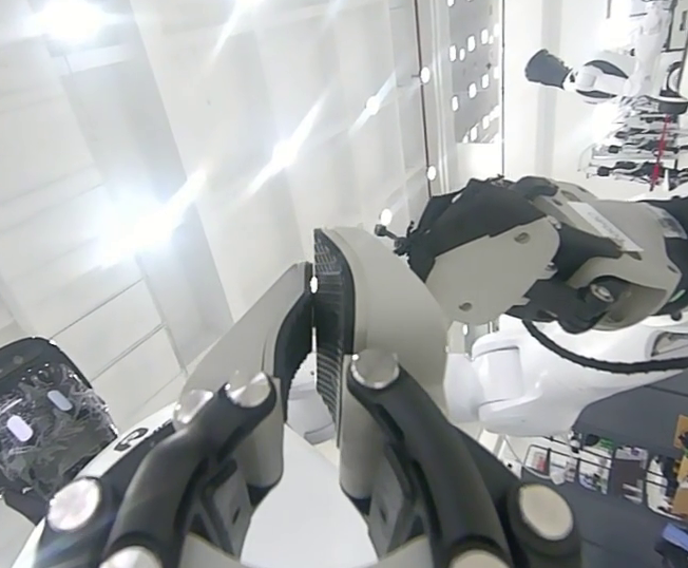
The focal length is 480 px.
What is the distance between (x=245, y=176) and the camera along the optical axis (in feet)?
16.966

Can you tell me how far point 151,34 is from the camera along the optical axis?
13.473ft

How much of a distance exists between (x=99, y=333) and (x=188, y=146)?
6.947 feet

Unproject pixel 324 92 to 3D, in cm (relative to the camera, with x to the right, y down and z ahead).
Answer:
(-26.6, -240.3, 569.7)

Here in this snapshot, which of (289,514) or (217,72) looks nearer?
(289,514)

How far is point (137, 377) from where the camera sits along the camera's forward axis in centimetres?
508.4

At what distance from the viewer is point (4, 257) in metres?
3.809

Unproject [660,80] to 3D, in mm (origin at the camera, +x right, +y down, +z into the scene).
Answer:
(1662, -1090, 2548)

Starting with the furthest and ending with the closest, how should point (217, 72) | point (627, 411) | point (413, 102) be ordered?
1. point (413, 102)
2. point (217, 72)
3. point (627, 411)

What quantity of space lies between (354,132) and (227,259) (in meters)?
2.484

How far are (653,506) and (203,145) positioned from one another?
5144 millimetres

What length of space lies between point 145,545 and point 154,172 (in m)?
5.038

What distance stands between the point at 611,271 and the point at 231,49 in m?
5.308

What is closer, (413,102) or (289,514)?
(289,514)

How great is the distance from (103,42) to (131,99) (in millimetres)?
522

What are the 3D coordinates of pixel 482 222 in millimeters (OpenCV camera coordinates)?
(53, -25, 187)

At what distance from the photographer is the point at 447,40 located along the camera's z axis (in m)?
6.716

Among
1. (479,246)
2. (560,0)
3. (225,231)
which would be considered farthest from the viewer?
(560,0)

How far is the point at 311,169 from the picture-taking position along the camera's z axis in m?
5.840

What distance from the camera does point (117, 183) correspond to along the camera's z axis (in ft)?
14.269

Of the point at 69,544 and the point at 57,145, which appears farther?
the point at 57,145

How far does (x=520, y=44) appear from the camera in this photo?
628.5cm

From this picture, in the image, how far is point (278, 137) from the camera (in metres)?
5.334
